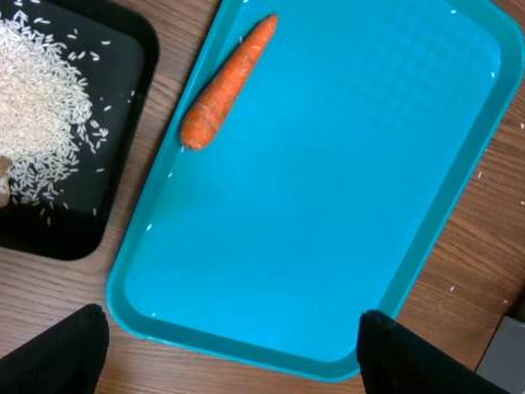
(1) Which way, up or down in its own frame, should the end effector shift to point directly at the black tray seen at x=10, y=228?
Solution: down
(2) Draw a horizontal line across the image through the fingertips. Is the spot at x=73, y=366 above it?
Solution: no
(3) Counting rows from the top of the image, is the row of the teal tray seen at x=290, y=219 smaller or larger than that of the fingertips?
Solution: smaller
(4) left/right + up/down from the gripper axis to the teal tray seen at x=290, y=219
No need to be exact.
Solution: 6 cm to the right / 10 cm down
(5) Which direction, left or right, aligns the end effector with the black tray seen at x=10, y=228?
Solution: left
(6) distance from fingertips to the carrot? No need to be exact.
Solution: about 21 cm
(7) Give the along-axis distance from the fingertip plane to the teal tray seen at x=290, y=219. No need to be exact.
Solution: about 23 cm
